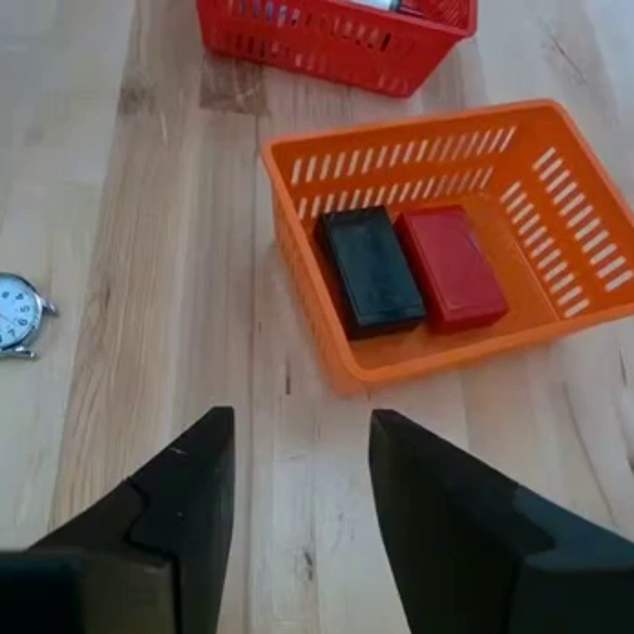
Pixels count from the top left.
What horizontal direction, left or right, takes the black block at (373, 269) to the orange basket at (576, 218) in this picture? right
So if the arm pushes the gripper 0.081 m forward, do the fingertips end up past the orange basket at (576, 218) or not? no
